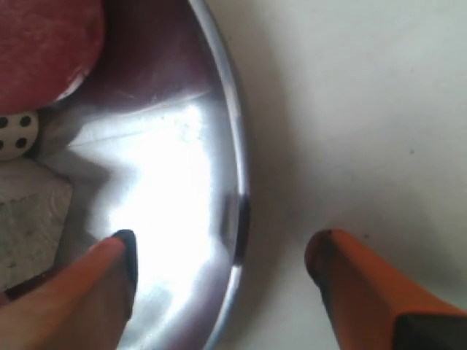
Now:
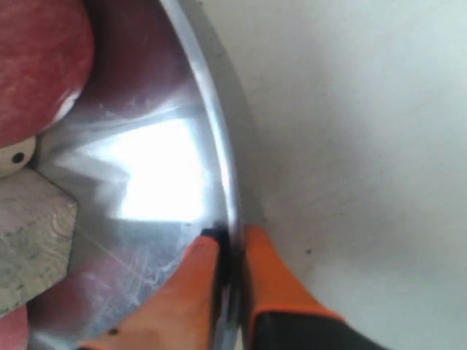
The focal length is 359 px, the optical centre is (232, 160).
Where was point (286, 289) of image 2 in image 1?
on the gripper
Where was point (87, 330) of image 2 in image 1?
out of view
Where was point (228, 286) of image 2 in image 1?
moved
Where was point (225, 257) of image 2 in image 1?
moved
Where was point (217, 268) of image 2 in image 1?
on the gripper
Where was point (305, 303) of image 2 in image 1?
on the gripper
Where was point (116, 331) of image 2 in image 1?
on the gripper
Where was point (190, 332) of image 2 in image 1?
on the gripper
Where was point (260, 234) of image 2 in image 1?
on the gripper
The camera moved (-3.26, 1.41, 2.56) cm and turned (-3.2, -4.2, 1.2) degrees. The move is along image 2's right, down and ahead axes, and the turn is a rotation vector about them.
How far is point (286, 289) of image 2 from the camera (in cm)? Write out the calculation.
Same point in image 1: it moves with the camera, so can't triangulate
Depth by eye: about 8.1 cm
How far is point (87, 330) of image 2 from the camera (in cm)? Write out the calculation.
Same point in image 1: out of view, so can't triangulate
Depth by eye: about 15.0 cm
